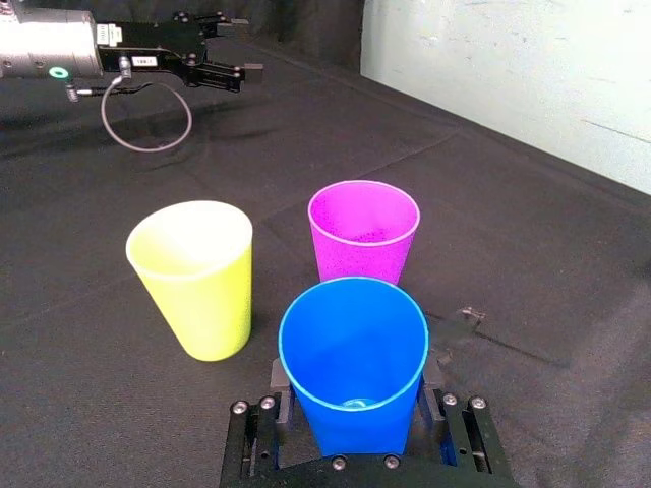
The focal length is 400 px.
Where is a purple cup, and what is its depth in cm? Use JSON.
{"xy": [364, 221], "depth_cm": 26.7}
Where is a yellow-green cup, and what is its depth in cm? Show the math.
Position in the image: (188, 251)
Endpoints: (189, 201), (189, 354)
Size in the image = 354 − 201 = 153 px
Actual size ≈ 9.2 cm
Distance = focal length × actual size / size in the image = 400 × 9.2 / 153 = 24.1 cm
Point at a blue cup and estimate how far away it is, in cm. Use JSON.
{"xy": [353, 338], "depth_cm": 18.6}
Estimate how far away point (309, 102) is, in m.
0.568
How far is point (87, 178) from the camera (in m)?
0.402
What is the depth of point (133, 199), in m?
0.376
